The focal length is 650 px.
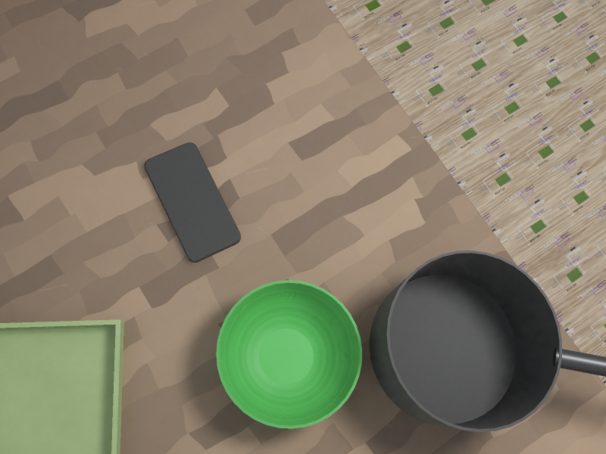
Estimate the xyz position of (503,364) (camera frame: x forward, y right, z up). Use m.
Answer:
(0.830, 0.255, -0.175)

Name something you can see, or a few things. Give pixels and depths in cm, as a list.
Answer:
- bowl (288,354): 80.7 cm
- phone (192,202): 84.4 cm
- pot (470,343): 83.3 cm

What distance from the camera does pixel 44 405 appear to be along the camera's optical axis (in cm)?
76.5

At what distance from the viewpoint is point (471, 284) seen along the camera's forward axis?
0.85m

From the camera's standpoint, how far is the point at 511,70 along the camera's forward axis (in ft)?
6.37

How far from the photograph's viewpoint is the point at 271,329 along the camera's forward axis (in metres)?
0.81

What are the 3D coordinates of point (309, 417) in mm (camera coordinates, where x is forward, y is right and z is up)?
(749, 7, -219)

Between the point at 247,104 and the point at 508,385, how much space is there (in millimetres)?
505

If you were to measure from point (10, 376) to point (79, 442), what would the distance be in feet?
0.37

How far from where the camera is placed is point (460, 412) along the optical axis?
0.81 meters

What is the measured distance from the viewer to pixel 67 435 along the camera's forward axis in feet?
2.49

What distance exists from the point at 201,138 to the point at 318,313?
284mm

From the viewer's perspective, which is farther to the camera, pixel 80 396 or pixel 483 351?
pixel 483 351

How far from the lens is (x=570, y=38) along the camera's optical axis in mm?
1991

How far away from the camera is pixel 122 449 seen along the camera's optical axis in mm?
763

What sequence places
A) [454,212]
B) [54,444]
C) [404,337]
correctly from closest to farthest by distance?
[54,444]
[404,337]
[454,212]

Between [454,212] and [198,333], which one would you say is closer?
[198,333]

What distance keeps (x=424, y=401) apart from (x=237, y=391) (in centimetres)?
23.4
